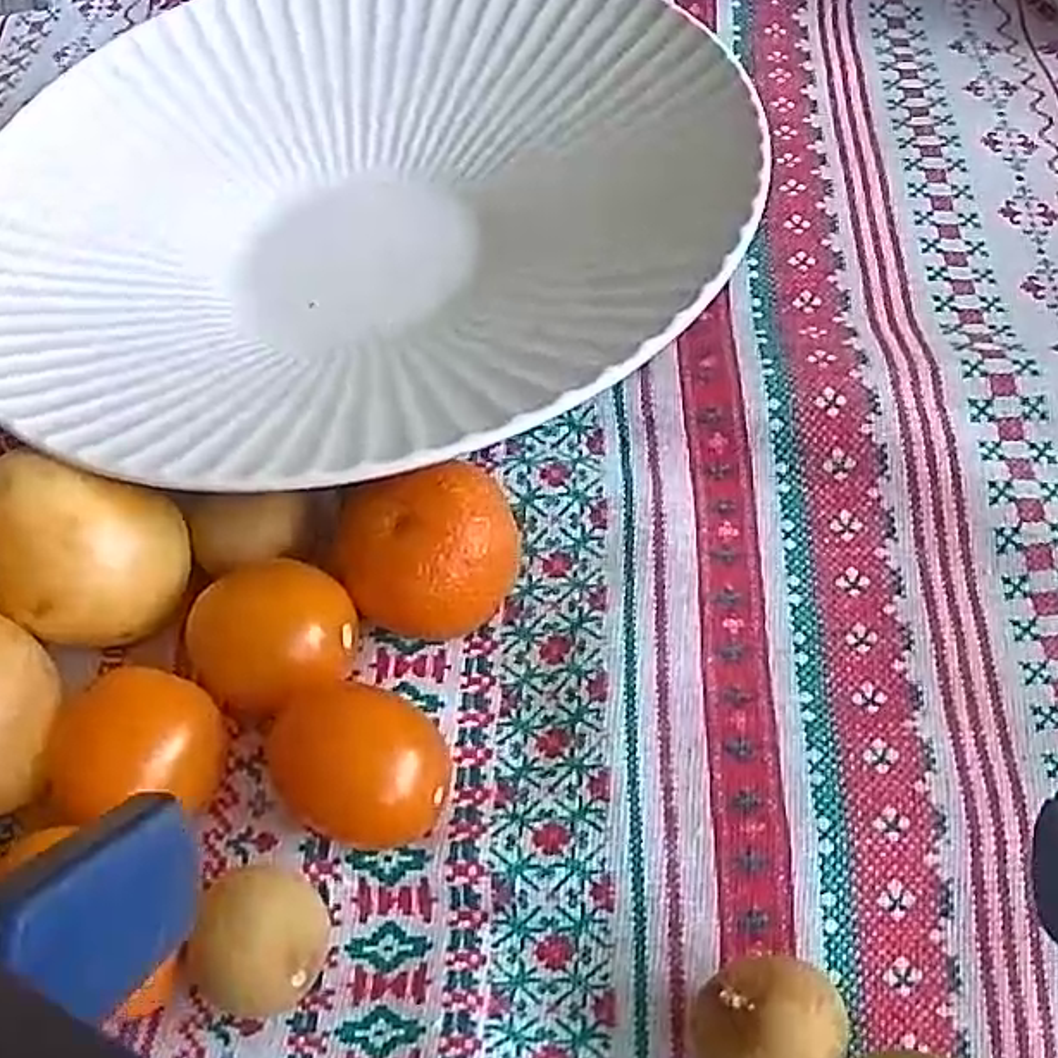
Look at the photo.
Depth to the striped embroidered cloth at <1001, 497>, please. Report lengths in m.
The image puts the striped embroidered cloth at <1001, 497> at a depth of 0.278 metres.
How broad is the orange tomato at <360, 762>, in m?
The orange tomato at <360, 762> is roughly 0.036 metres across.
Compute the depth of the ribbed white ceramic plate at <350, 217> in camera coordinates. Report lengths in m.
Seen from the camera, the ribbed white ceramic plate at <350, 217> lies at a depth of 0.345 metres.
